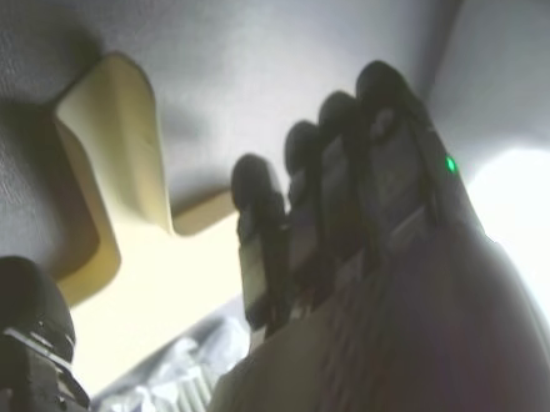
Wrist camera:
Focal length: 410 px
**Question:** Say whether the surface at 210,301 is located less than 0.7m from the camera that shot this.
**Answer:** Yes.

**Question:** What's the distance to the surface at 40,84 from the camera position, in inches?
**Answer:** 5.5

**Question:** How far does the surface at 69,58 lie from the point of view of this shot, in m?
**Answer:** 0.142

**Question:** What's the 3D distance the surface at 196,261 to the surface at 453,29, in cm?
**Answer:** 26.6

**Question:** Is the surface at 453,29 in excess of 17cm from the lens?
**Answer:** Yes.

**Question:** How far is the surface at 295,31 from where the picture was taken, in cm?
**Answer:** 21.0

